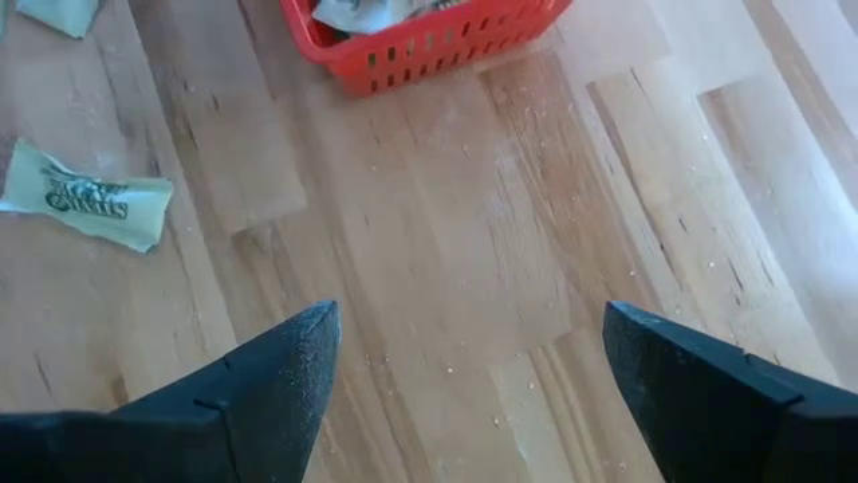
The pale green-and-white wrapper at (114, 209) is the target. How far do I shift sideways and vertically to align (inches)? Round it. Aiming the tool tip at the pale green-and-white wrapper at (114, 209) without moving forward requires 5 in left and 0 in up.
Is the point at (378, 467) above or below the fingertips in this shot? The point at (378, 467) appears below the fingertips in the shot.
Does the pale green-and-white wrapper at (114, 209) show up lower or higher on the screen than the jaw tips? The pale green-and-white wrapper at (114, 209) is higher in the photo.
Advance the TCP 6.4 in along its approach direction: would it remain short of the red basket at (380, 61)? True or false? false
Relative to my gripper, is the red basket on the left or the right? The red basket is positioned to the gripper's left.
